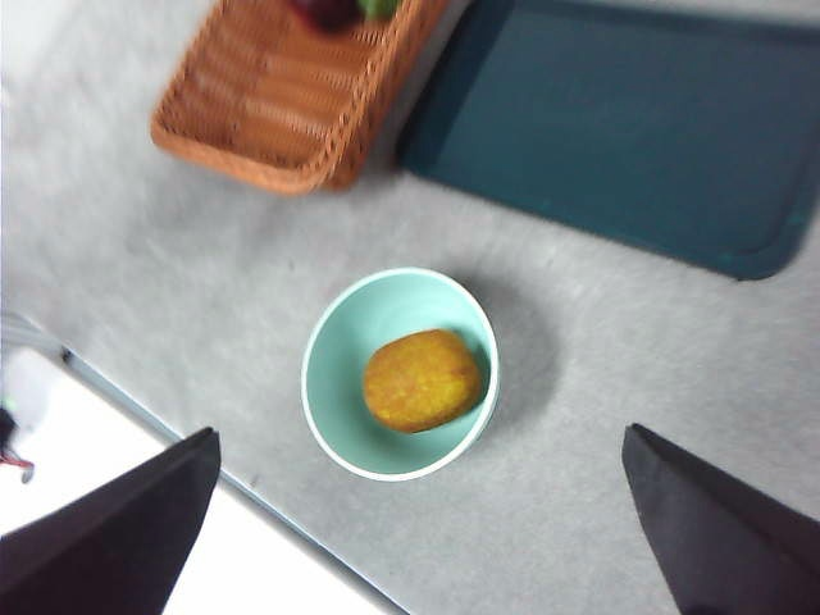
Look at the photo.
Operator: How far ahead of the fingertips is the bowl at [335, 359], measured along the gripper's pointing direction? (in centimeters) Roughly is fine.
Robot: roughly 21 centimeters
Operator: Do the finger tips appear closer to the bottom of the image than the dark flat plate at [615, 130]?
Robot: yes
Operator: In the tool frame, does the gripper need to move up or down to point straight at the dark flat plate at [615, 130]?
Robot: up
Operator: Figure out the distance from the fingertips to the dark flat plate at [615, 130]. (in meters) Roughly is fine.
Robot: roughly 0.31 meters
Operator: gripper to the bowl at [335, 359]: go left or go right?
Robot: left
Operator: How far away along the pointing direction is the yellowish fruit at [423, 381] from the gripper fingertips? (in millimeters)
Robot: roughly 183 millimeters
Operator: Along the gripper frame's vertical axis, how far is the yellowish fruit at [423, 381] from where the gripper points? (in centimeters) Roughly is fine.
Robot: 8 centimeters down
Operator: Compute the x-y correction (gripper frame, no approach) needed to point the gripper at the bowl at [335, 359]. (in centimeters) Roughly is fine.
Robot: 5 centimeters left / 9 centimeters down
